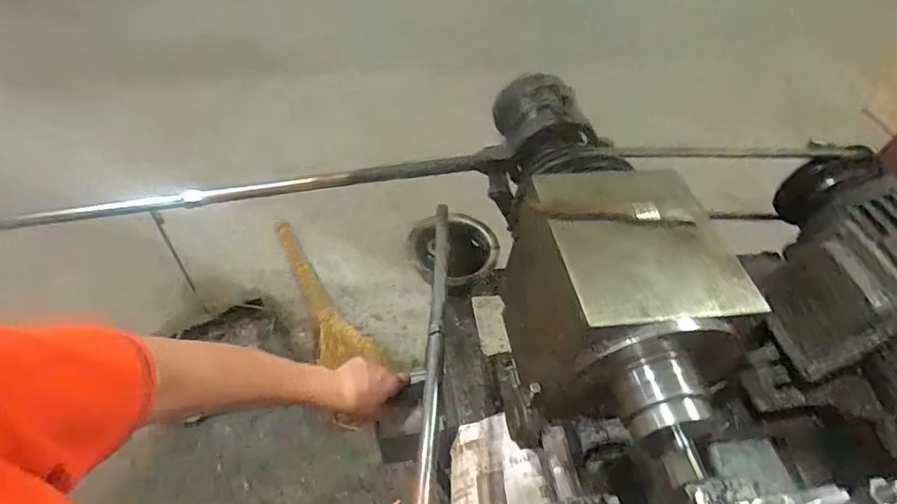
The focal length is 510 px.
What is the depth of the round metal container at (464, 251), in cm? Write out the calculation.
Opposite edges: (407, 245), (499, 245)
Physical span ~ 13.8 cm
Span in the image = 499 - 407 = 92 px
Distance from the camera = focal length * physical span / span in the image = 510 * 13.8 / 92 = 76.5 cm
